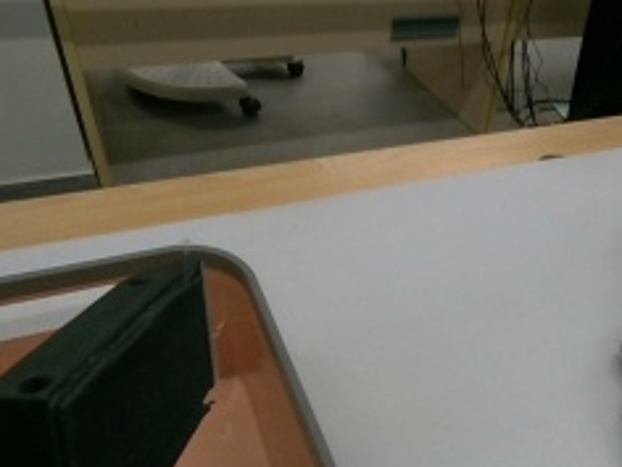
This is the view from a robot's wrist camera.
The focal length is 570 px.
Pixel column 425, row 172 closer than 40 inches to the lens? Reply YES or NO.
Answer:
YES
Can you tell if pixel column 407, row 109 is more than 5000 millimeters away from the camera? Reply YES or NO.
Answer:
NO
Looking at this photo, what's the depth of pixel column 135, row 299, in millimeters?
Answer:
about 83 millimeters
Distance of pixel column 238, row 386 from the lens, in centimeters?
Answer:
about 34.1 centimeters
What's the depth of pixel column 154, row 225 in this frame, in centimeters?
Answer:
about 50.0 centimeters
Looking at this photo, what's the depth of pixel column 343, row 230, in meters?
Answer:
about 0.468 meters
